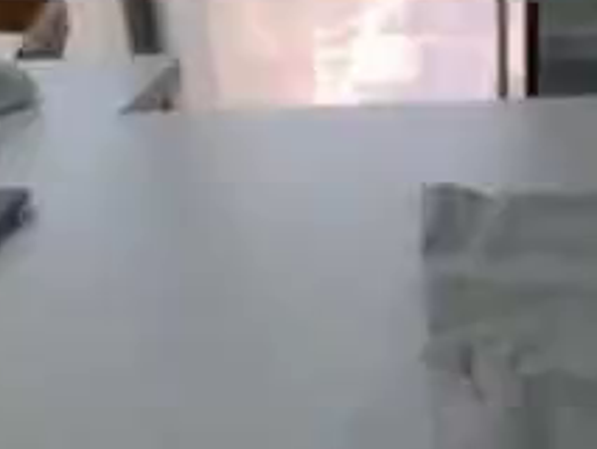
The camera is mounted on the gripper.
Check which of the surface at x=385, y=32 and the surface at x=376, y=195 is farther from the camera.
the surface at x=385, y=32
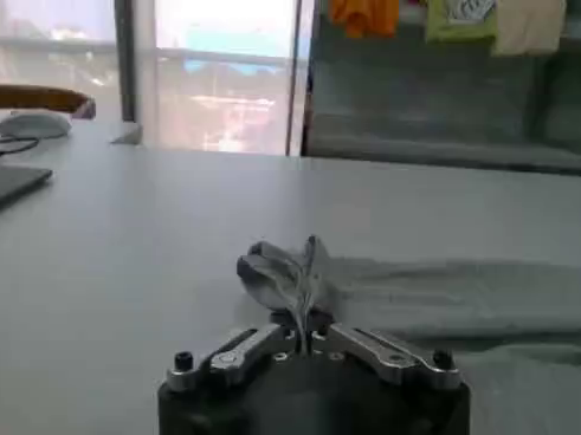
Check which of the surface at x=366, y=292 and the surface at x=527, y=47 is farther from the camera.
the surface at x=527, y=47
